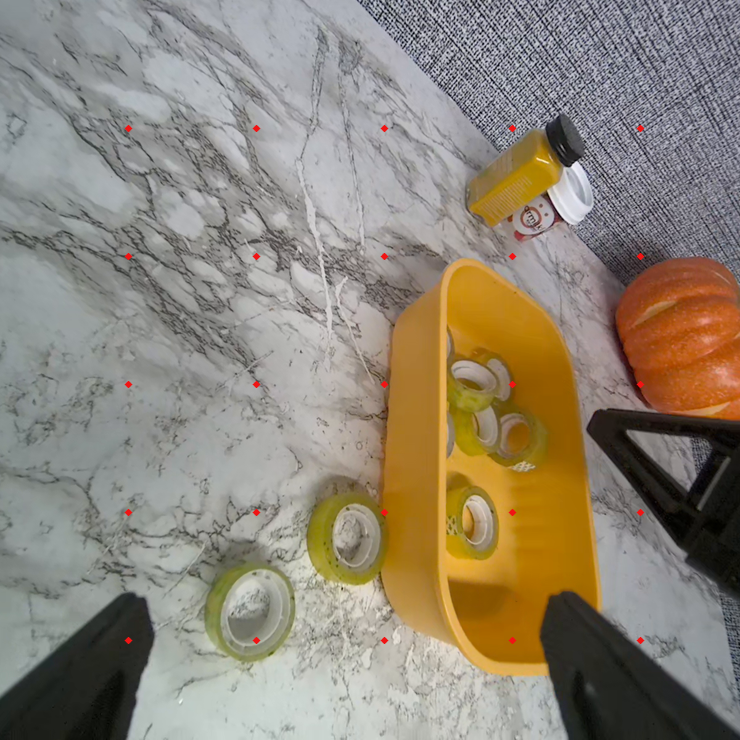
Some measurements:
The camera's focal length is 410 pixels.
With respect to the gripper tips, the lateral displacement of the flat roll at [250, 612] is 1.8 inches left.
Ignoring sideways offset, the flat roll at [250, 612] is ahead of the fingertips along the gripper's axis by 2.9 inches.
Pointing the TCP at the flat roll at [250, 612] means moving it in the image down.
